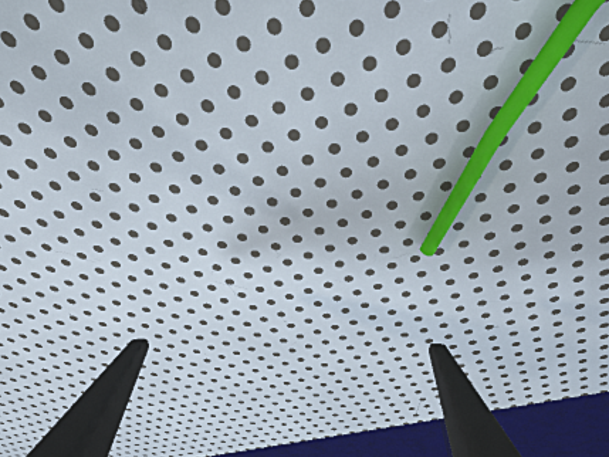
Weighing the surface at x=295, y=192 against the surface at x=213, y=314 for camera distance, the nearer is the surface at x=295, y=192.
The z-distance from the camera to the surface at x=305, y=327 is 19.7 cm.
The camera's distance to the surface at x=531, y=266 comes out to 15.8 cm.
